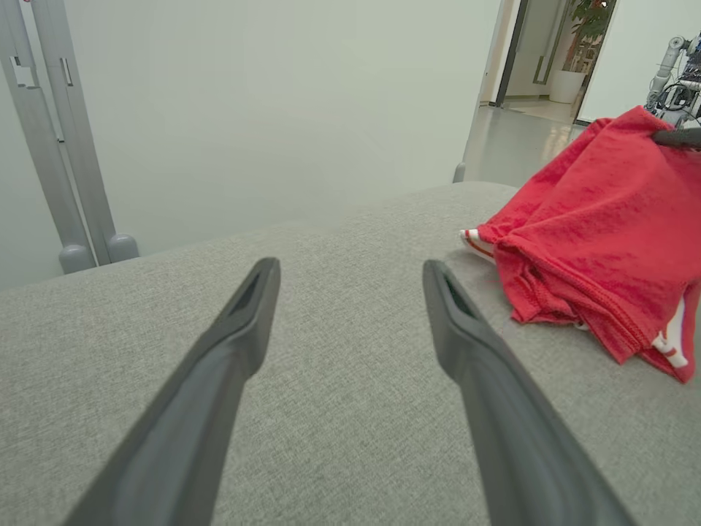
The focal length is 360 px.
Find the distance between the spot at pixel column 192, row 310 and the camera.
approx. 24.0 centimeters
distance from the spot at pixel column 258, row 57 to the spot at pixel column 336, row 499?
approx. 64.6 centimeters
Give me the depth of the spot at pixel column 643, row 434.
approx. 20.1 centimeters
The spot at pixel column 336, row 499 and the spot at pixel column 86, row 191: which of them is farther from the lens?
the spot at pixel column 86, row 191
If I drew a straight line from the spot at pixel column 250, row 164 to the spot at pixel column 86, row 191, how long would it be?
approx. 27.2 centimeters
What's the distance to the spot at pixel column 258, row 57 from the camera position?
approx. 58.8 centimeters
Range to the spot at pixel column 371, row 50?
approx. 72.5 centimeters
